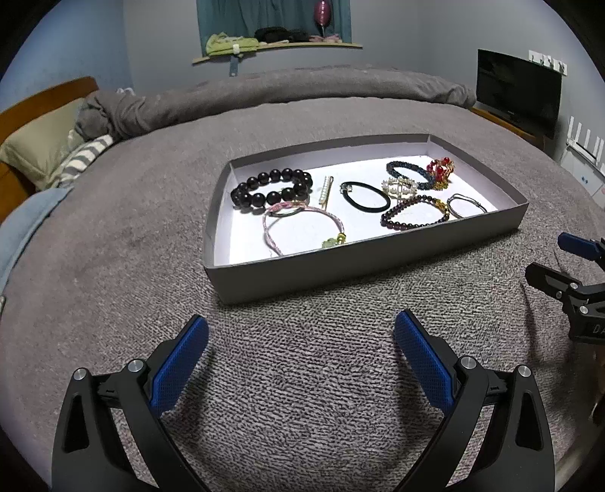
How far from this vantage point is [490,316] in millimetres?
115

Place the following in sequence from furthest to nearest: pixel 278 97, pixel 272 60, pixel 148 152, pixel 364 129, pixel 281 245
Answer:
pixel 272 60
pixel 278 97
pixel 148 152
pixel 364 129
pixel 281 245

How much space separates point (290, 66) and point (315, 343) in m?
2.400

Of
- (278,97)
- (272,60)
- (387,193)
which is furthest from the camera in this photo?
(272,60)

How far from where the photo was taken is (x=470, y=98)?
0.689 meters

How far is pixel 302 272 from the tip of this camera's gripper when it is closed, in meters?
0.022

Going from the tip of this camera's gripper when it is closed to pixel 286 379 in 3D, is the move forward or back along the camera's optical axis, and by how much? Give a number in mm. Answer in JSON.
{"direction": "back", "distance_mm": 23}

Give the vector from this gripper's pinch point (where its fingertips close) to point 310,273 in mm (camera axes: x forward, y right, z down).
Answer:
(6, 5, -21)

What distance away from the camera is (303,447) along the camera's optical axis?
84 millimetres

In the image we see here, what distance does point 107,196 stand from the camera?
32.4 centimetres

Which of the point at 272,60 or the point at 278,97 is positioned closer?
the point at 278,97

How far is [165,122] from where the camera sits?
658 millimetres

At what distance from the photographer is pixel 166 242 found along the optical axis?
207 millimetres

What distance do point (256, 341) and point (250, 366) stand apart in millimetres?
16

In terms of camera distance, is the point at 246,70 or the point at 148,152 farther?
the point at 246,70

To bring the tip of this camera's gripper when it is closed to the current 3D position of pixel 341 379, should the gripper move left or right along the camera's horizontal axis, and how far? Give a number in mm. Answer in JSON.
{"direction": "right", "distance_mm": 20}

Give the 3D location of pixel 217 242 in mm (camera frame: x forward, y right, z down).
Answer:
(169, -65, -6)

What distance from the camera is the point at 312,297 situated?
0.142 m

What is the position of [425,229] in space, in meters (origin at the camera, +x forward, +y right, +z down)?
(0.131, 0.076, -0.013)

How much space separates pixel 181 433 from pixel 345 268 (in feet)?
0.454

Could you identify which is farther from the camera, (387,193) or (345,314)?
(387,193)

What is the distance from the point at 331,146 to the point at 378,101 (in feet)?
1.824

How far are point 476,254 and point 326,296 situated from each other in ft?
0.421

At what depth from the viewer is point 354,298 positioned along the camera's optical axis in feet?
0.455

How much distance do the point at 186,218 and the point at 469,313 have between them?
0.273 metres

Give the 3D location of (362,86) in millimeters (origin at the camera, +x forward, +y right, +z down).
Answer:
(671, 217, -593)

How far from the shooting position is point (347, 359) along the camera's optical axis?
111 mm
